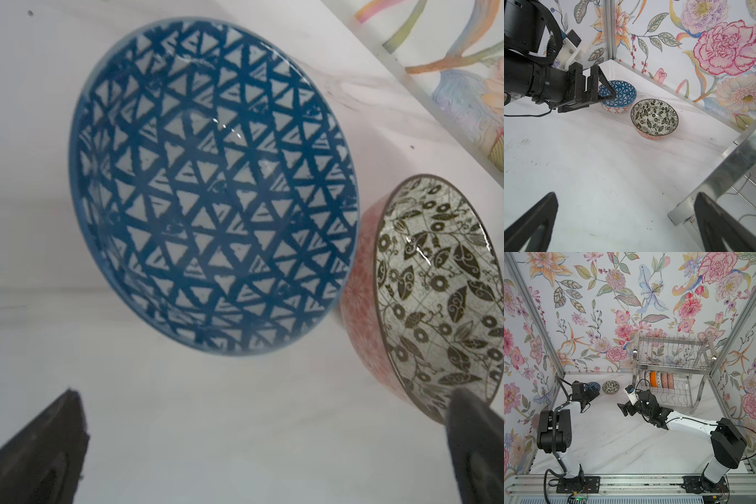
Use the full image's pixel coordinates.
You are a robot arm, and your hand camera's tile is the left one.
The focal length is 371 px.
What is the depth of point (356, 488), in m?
0.202
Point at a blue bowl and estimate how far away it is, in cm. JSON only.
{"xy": [210, 185], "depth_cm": 17.9}
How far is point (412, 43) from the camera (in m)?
0.341
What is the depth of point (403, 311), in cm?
23.6
